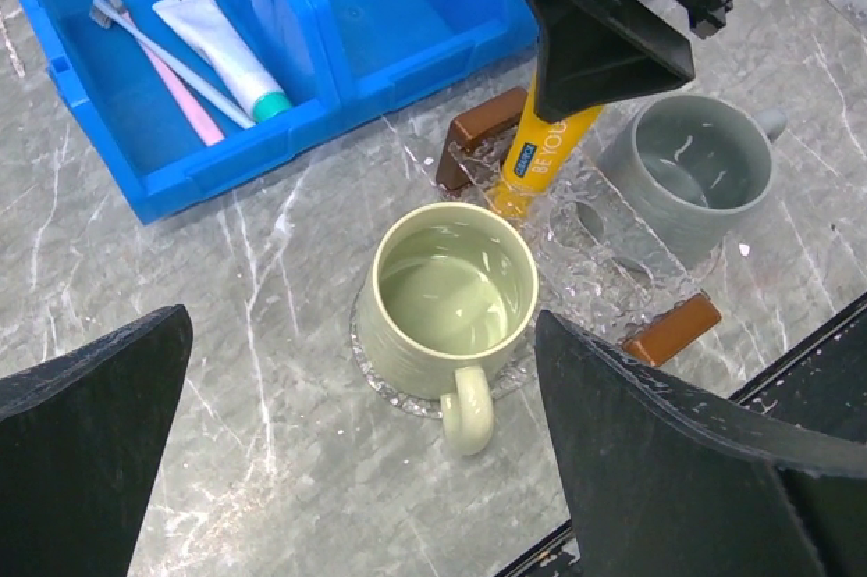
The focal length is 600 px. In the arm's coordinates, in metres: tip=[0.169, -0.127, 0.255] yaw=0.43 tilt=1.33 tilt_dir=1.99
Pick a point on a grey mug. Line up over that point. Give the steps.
Grey mug: at (688, 164)
Going straight down, the gripper lands at: (343, 450)
Gap right in the image ≈ 0.243 m
Gap up in the image ≈ 0.201 m
Image right, in the arm's axes = (cos(yaw), sin(yaw)) = (cos(0.43), sin(0.43)) = (0.909, 0.417)
Image up, in the arm's axes = (-sin(yaw), cos(yaw)) = (-0.417, 0.909)
Move = gap right × image right + gap up × image up = 0.243 × (0.909, 0.417) + 0.201 × (-0.417, 0.909) = (0.137, 0.284) m
Goal = tip + move = (0.169, -0.127) + (0.137, 0.284) = (0.306, 0.157) m
Distance to move = √(0.137² + 0.284²) = 0.315 m
Lined up already (within 0.02 m)? 0.315 ≥ 0.02, so no
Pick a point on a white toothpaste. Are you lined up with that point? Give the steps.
White toothpaste: at (192, 14)
Going straight down, the gripper lands at: (343, 450)
Gap right in the image ≈ -0.135 m
Gap up in the image ≈ 0.325 m
Image right, in the arm's axes = (cos(yaw), sin(yaw)) = (cos(0.43), sin(0.43)) = (0.909, 0.417)
Image up, in the arm's axes = (-sin(yaw), cos(yaw)) = (-0.417, 0.909)
Move = gap right × image right + gap up × image up = -0.135 × (0.909, 0.417) + 0.325 × (-0.417, 0.909) = (-0.258, 0.239) m
Goal = tip + move = (0.169, -0.127) + (-0.258, 0.239) = (-0.089, 0.112) m
Distance to move = √((-0.258)² + 0.239²) = 0.352 m
Lined up (within 0.02 m)? 0.352 ≥ 0.02, so no
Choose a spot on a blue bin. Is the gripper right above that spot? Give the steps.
Blue bin: at (372, 7)
Going straight down, the gripper lands at: (343, 450)
Gap right in the image ≈ 0.008 m
Gap up in the image ≈ 0.361 m
Image right, in the arm's axes = (cos(yaw), sin(yaw)) = (cos(0.43), sin(0.43)) = (0.909, 0.417)
Image up, in the arm's axes = (-sin(yaw), cos(yaw)) = (-0.417, 0.909)
Move = gap right × image right + gap up × image up = 0.008 × (0.909, 0.417) + 0.361 × (-0.417, 0.909) = (-0.143, 0.331) m
Goal = tip + move = (0.169, -0.127) + (-0.143, 0.331) = (0.026, 0.204) m
Distance to move = √((-0.143)² + 0.331²) = 0.361 m
Lined up (within 0.02 m)? 0.361 ≥ 0.02, so no
